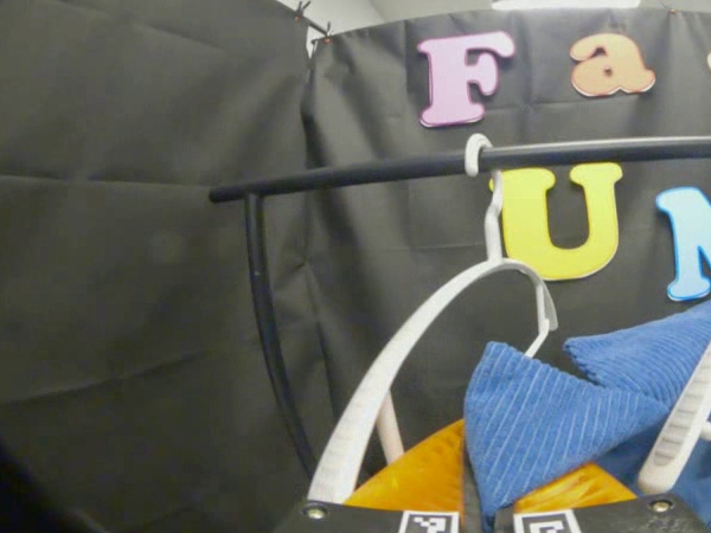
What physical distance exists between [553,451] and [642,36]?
4.312 feet

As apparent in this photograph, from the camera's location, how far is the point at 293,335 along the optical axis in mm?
942

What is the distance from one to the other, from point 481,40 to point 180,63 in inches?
33.83

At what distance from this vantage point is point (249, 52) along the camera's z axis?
0.93 meters

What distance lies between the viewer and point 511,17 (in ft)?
2.83

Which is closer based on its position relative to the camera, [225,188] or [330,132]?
[225,188]

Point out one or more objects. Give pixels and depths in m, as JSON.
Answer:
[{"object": "blue garment", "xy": [544, 419], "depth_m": 0.099}, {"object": "rail", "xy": [556, 156], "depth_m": 0.206}]

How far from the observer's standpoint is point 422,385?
925mm

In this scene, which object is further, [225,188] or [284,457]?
[284,457]

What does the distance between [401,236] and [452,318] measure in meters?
0.26

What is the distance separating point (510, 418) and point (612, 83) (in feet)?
3.64

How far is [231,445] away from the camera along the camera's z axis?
0.74 meters

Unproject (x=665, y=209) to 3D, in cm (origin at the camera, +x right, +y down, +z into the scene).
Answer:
(75.2, -14.7, 69.1)

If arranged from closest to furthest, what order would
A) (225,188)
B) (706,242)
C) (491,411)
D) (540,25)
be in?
1. (491,411)
2. (225,188)
3. (706,242)
4. (540,25)

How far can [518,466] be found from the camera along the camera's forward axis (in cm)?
8.5

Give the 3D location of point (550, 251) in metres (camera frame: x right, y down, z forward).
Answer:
(0.469, -0.034, 0.829)

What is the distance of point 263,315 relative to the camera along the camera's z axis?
1.188 feet

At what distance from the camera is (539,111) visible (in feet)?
2.75
